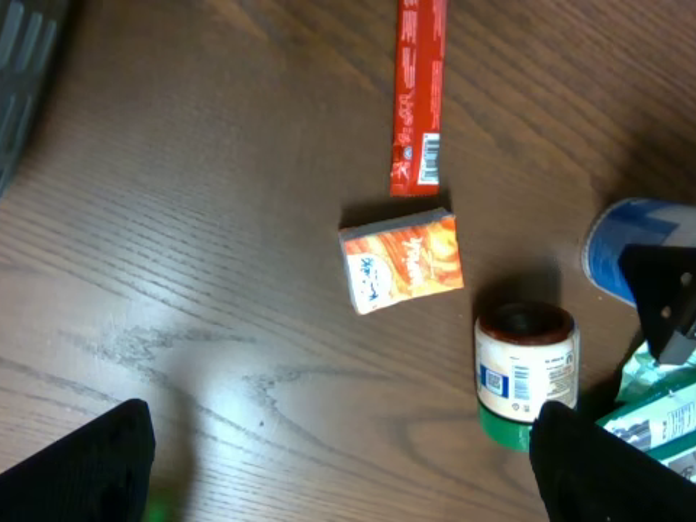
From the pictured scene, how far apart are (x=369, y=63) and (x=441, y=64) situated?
4.4cm

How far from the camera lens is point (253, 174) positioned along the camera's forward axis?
0.29 m

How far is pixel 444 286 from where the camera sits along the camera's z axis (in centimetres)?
30.7

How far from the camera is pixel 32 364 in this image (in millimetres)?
302

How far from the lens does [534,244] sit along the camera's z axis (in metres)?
0.35

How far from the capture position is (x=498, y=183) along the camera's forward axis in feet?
1.07

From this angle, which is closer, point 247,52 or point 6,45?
point 6,45

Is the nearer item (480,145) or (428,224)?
(428,224)

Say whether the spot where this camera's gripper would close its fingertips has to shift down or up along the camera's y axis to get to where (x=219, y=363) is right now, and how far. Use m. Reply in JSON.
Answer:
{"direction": "down", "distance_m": 0.037}

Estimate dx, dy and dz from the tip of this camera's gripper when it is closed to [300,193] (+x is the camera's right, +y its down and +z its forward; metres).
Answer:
(-0.028, -0.077, 0.209)

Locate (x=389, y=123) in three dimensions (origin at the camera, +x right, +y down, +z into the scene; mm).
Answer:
(26, -88, 302)

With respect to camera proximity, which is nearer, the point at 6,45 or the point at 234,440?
the point at 6,45

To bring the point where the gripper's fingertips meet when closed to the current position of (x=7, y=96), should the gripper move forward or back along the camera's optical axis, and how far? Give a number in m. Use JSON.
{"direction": "forward", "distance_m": 0.117}

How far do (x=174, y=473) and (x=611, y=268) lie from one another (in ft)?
1.12

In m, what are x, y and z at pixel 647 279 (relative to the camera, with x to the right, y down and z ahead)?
(0.171, 0.010, 0.270)

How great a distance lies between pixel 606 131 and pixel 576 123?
25mm

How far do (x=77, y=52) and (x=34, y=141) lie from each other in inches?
2.24

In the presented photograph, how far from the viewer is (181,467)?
13.54 inches

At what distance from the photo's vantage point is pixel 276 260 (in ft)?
1.03

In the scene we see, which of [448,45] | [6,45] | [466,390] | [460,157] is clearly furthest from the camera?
[466,390]

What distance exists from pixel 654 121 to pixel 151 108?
0.34m

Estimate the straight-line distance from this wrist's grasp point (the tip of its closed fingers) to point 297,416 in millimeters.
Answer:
269

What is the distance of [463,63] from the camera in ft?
0.99

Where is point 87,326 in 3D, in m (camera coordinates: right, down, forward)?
(-0.170, 0.043, 0.302)

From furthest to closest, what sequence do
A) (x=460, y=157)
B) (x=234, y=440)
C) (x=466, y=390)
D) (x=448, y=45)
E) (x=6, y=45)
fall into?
(x=466, y=390) → (x=234, y=440) → (x=460, y=157) → (x=448, y=45) → (x=6, y=45)

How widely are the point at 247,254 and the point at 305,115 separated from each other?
0.316 ft

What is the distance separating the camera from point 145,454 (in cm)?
9.7
